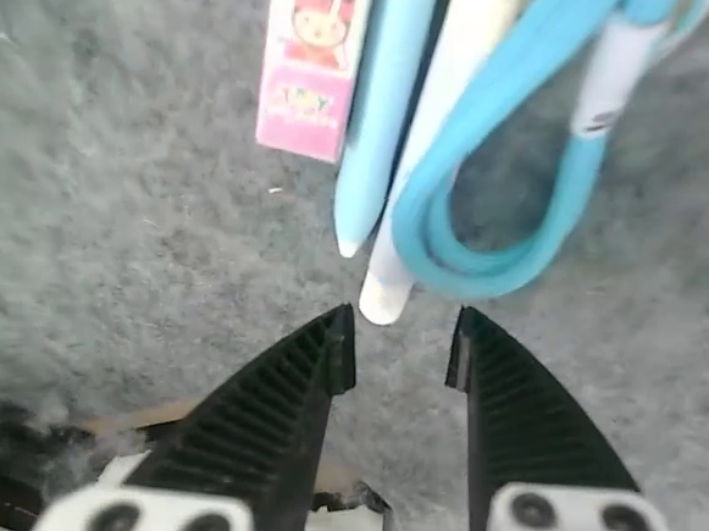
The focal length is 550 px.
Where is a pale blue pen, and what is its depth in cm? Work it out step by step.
Location: (388, 93)
Opposite edges: (355, 92), (409, 103)
Apparent size = sqrt((409 - 355)^2 + (103 - 92)^2) = 55 px
Real size: about 1.1 cm
Depth = focal length * real size / apparent size = 550 * 1.1 / 55 = 11.0 cm
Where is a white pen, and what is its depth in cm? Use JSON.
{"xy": [437, 92], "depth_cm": 11.1}
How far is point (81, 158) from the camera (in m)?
0.133
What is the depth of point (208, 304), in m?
0.155
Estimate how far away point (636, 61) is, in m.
0.102
